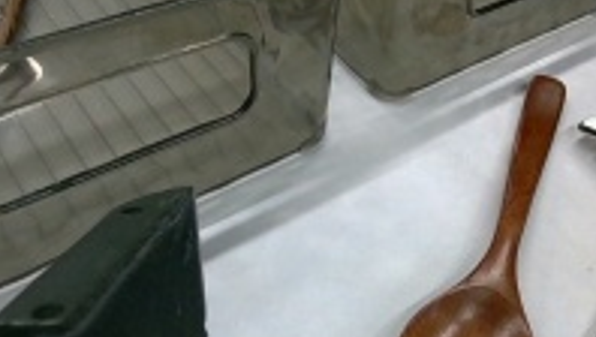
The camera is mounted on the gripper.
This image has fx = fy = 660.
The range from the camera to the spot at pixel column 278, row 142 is 22.9 cm.
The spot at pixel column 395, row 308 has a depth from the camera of 19.8 cm.
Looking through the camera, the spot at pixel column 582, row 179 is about 23.6 cm away.
